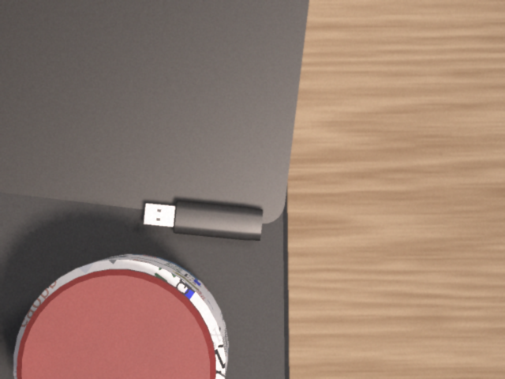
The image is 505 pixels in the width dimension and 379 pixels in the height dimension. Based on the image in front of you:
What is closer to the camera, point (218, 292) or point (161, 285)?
point (161, 285)

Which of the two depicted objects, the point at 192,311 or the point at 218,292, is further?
the point at 218,292

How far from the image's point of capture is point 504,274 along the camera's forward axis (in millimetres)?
1744

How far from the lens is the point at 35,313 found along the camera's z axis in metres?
0.765

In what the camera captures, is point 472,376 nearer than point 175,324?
No

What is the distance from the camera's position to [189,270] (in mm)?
887

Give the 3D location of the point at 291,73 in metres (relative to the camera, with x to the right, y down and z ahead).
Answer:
(0.016, -0.047, 0.887)

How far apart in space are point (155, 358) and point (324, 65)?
99.9 centimetres

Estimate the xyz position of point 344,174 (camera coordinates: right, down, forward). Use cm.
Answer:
(7.3, -1.2, 174.5)

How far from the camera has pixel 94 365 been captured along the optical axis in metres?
0.764

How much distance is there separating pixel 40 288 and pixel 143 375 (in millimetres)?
134

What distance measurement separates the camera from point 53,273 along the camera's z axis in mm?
887

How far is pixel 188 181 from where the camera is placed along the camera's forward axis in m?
0.887

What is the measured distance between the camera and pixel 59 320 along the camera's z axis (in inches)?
30.07

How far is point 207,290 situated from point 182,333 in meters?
0.106

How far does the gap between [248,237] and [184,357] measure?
0.399ft

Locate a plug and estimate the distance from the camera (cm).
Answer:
(207,219), 87.6 cm

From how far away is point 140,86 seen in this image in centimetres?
88.7
